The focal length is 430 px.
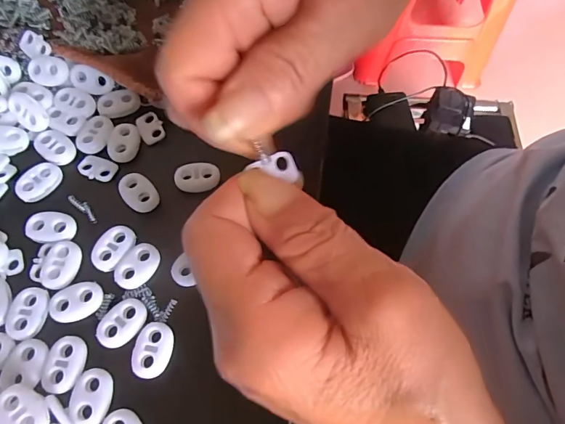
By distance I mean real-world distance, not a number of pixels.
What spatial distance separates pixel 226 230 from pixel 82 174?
12.5 cm

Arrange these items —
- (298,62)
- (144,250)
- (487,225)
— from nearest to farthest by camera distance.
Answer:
(298,62)
(144,250)
(487,225)

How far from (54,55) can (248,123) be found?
15.7 centimetres

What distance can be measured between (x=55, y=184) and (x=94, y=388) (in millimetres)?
101

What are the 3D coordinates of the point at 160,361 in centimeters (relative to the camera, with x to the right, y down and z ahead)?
(-5.1, 6.3, 17.9)

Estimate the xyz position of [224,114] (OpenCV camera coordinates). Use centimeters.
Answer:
(-1.9, -3.1, 13.6)

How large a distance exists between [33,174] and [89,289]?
69 millimetres

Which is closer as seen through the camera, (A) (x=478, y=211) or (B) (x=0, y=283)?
(B) (x=0, y=283)

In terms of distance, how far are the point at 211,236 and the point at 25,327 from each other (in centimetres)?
11.3

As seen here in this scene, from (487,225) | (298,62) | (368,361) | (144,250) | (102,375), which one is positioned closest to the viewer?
(368,361)

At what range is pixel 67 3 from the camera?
0.861 ft

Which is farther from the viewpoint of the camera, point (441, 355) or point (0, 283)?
point (0, 283)

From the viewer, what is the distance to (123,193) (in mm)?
212

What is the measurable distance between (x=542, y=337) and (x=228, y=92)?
20.0 cm

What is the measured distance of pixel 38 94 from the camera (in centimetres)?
23.0

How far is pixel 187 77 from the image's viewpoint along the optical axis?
137 mm

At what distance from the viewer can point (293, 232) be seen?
13.0cm

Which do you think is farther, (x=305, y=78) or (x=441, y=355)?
(x=305, y=78)

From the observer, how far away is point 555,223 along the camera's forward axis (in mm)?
221

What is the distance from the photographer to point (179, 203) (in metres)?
0.213

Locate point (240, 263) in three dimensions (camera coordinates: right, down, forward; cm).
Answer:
(-1.2, 1.5, 12.4)

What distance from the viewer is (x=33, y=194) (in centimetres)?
21.1

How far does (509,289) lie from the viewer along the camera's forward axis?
0.755 ft
